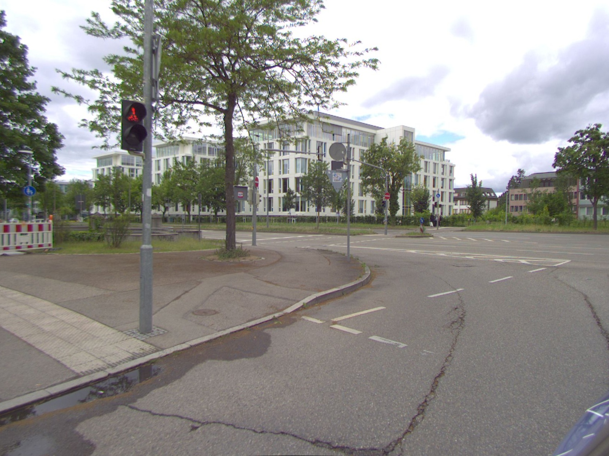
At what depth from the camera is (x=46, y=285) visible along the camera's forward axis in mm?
6984

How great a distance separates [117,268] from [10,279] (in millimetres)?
2174

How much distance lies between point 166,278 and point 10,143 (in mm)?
16759

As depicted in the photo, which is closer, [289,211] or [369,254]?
[369,254]

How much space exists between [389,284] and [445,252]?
32.6 ft

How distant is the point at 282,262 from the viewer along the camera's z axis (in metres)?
11.5

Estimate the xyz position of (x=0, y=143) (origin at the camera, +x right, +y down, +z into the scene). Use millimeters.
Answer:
(-16636, -4462, 20273)

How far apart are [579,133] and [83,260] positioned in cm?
3953

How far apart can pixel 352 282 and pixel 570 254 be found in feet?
42.4

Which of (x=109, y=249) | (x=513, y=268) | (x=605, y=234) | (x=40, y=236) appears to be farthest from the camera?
(x=605, y=234)

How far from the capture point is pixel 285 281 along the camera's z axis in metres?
8.26

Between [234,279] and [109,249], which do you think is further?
[109,249]

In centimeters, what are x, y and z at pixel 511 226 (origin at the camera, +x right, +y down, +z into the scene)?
(1932, -12, 3580)

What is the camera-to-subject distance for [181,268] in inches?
374

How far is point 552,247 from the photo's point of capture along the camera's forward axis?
62.5 ft

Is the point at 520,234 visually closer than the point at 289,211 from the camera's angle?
Yes

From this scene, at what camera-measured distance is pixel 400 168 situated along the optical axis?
43.6 meters

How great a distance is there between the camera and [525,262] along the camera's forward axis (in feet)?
45.7

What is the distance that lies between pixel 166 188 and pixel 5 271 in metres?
71.2

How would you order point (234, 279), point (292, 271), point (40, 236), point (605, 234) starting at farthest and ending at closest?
point (605, 234)
point (40, 236)
point (292, 271)
point (234, 279)

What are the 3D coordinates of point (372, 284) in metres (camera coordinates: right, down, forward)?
(1.57, 1.28, 8.86)

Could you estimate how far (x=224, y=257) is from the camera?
11.9 meters

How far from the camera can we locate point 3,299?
580 cm
